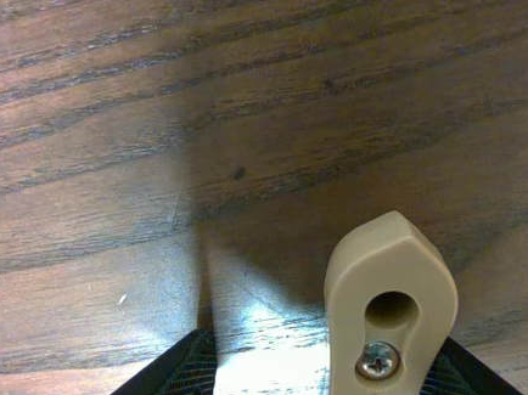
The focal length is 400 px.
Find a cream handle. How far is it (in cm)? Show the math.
Position in the image: (386, 327)
Endpoints: (328, 322), (449, 331)
Apparent span = sqrt((449 - 328)^2 + (331 - 322)^2) = 121 px
Physical span ≈ 2.5 cm
Depth = focal length * physical span / apparent span = 400 * 2.5 / 121 = 8.3 cm
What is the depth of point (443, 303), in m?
0.077
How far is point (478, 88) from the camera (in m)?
0.076
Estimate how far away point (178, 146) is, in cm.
8.1
